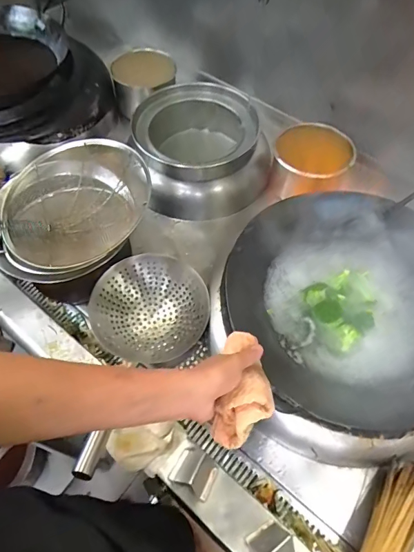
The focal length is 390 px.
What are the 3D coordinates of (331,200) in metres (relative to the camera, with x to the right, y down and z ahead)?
(0.235, -0.142, 0.740)

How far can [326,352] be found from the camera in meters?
0.667

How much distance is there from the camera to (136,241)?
3.103 feet

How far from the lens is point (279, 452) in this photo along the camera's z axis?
2.317 ft

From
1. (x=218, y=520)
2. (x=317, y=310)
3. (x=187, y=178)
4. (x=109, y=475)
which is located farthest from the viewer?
(x=109, y=475)

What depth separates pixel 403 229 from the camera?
0.735m

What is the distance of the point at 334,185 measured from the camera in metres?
0.880

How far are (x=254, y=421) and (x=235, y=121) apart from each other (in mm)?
718

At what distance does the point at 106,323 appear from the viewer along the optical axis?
775 mm

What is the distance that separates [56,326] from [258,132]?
62.2 centimetres

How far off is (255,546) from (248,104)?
2.862ft

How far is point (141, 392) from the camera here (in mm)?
421

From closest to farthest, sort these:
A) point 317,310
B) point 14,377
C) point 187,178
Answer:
point 14,377
point 317,310
point 187,178

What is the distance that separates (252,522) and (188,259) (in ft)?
1.724

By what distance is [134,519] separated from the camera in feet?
2.168

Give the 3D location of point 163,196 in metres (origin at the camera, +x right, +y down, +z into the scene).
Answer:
(-0.105, -0.193, 0.957)

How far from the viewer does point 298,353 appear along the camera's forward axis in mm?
664

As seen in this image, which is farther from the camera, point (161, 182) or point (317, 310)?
point (161, 182)

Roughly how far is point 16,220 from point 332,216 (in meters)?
0.598

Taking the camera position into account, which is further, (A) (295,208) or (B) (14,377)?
(A) (295,208)

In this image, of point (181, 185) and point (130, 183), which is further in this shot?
point (181, 185)

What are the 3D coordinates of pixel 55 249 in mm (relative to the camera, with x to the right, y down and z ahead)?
(-288, -50, 746)

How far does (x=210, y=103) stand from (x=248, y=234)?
1.430 ft
